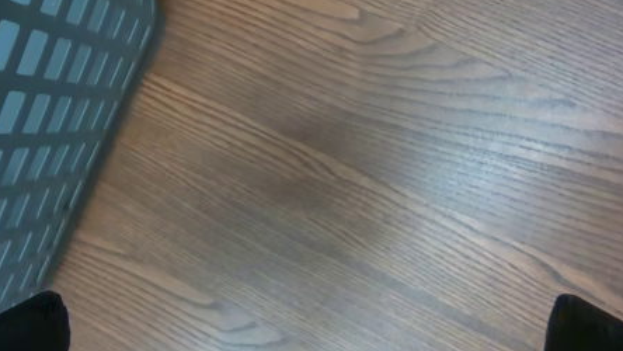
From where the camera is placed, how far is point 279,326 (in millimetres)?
407

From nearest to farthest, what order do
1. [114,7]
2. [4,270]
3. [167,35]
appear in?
[114,7]
[4,270]
[167,35]

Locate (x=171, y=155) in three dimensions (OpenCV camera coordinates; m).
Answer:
(-0.127, -0.019, 0.411)

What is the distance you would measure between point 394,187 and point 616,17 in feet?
0.71

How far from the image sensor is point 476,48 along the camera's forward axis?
36.9 centimetres

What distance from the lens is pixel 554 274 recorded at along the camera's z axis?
14.63 inches

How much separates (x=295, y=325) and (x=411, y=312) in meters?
0.10

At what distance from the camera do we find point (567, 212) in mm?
367

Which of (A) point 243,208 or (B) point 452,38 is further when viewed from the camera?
(A) point 243,208

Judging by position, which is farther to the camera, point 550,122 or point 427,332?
point 427,332

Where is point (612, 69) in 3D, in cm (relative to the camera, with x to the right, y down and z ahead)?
(23.6, -8.3, 35.6)

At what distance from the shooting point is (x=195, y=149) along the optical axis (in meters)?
0.41

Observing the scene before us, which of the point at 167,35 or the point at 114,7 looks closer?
the point at 114,7

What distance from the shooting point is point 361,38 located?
15.02 inches

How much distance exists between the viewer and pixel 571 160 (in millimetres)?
364

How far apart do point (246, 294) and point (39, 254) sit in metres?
0.18

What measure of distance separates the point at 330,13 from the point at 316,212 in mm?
171

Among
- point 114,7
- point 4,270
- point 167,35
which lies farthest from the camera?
point 167,35

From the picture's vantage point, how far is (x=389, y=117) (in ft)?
1.25

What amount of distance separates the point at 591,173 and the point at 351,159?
0.19 m

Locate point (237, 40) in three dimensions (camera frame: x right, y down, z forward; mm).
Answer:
(-65, -119, 396)

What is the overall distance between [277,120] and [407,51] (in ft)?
0.41

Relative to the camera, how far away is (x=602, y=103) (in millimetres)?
359
